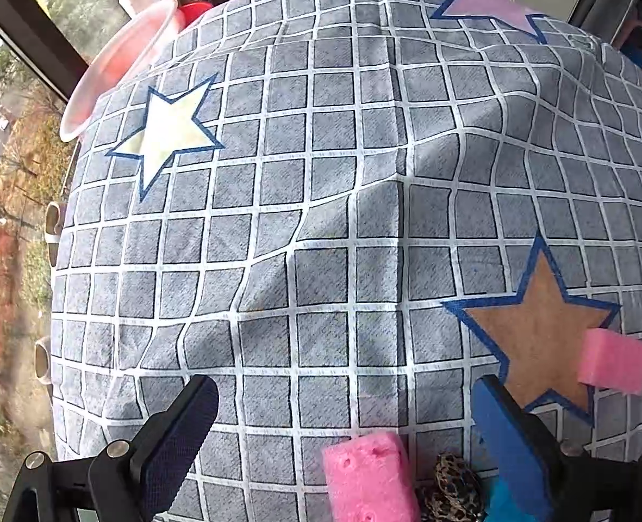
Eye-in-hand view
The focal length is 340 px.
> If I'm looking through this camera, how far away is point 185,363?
20.7 centimetres.
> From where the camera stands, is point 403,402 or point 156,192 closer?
Point 403,402.
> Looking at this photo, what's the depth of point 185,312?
22.6 centimetres.
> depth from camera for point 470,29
26.0 centimetres.
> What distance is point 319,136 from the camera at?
24.8 centimetres.
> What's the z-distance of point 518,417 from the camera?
7.3 centimetres.
